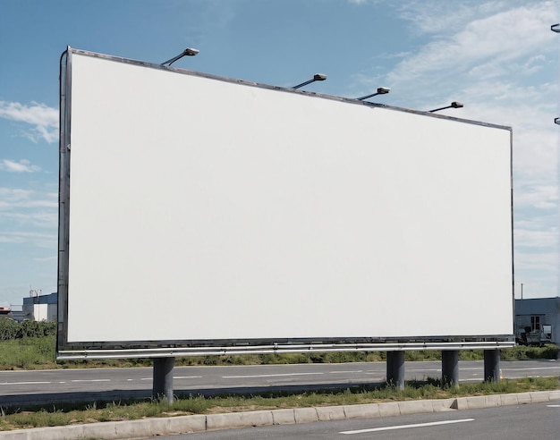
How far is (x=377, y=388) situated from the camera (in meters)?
16.1

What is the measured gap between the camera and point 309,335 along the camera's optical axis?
1467 cm

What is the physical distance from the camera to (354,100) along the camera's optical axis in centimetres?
1583

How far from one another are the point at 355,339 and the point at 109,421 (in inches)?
229

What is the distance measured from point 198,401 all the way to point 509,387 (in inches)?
314

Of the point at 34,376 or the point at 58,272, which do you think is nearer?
the point at 58,272

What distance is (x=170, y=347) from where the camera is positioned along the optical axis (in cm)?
1295

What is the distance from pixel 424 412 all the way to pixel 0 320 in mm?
30810

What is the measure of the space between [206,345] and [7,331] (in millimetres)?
27247

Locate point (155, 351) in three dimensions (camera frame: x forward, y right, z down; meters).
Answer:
(12.74, -2.09, 2.21)

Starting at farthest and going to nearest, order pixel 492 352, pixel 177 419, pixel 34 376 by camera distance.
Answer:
pixel 34 376, pixel 492 352, pixel 177 419

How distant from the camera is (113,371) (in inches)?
931

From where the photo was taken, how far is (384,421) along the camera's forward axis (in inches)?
501

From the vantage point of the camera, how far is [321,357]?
31.7 meters

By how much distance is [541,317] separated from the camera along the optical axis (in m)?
63.1

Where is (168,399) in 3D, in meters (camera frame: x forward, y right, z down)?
(12.94, -1.90, 3.05)

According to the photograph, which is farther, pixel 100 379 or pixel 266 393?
pixel 100 379

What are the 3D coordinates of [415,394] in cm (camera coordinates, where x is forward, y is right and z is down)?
(1524, 272, 351)

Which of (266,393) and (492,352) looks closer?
(266,393)

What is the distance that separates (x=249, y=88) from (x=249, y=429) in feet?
20.6

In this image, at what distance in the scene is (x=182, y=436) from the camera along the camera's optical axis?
1084cm

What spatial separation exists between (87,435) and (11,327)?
2956 cm

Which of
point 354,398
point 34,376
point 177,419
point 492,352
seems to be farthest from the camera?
point 34,376
